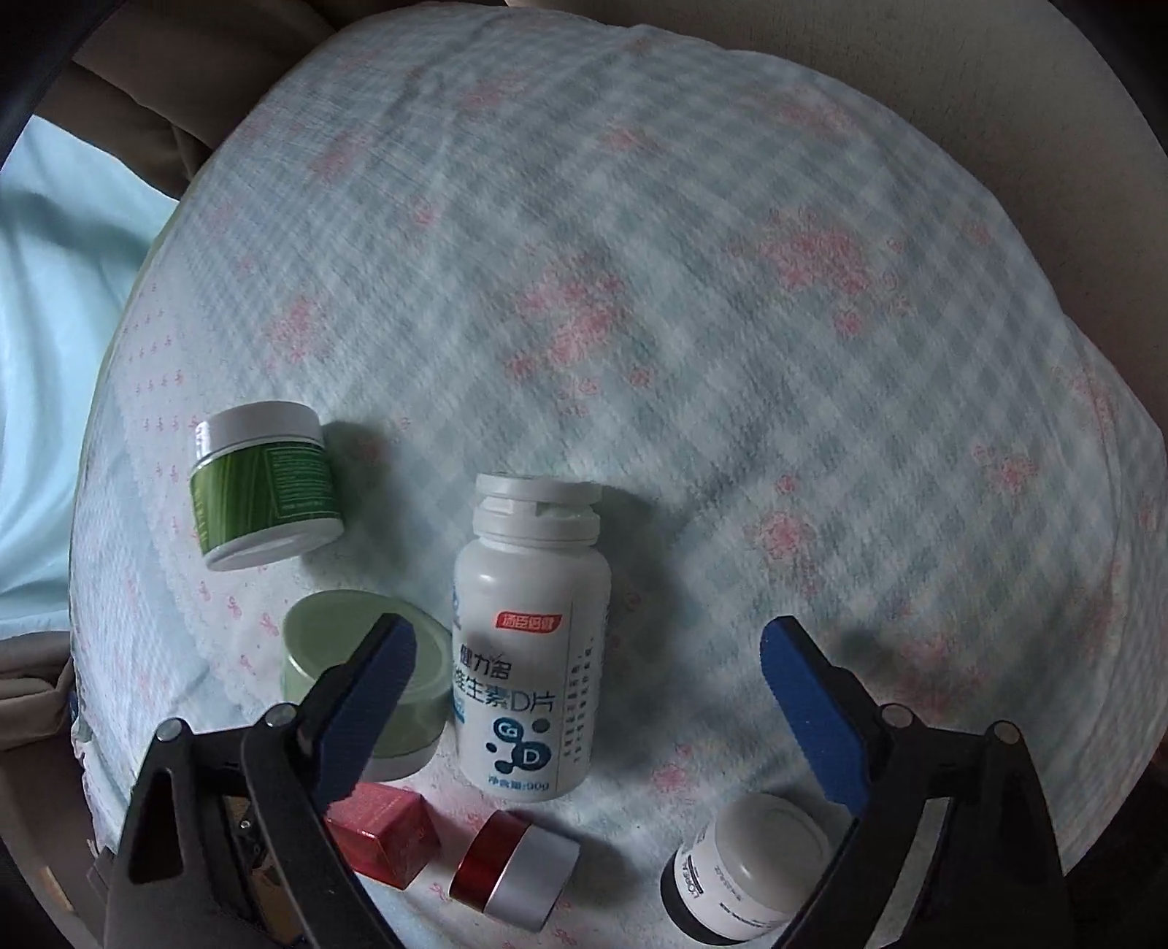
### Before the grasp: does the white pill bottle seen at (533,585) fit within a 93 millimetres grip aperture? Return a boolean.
True

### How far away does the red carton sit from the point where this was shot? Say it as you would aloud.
One hundred forty-six millimetres

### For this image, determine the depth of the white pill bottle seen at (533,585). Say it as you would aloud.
One hundred seventeen millimetres

